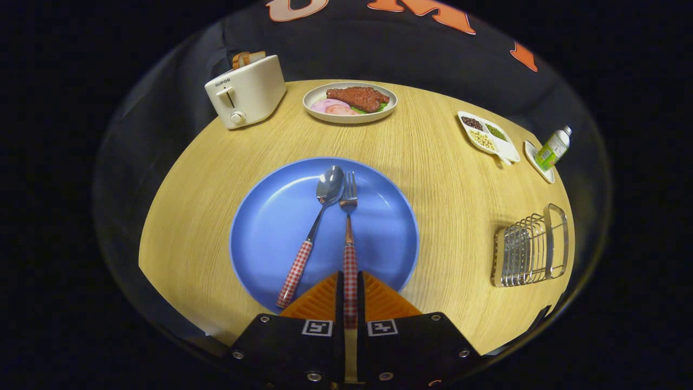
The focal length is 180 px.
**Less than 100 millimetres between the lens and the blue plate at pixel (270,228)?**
No

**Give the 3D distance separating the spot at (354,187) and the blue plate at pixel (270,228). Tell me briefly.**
I'd say 117 millimetres.

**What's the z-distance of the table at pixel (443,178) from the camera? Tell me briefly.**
Approximately 241 millimetres.

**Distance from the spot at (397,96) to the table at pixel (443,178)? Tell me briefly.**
That's roughly 315 millimetres.

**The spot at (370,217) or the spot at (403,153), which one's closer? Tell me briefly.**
Closer: the spot at (370,217)

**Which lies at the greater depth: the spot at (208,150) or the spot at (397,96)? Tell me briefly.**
The spot at (397,96), it's more distant.

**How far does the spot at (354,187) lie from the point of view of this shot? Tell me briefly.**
It's roughly 212 millimetres from the lens.

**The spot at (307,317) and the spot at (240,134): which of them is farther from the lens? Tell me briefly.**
The spot at (240,134) is farther.

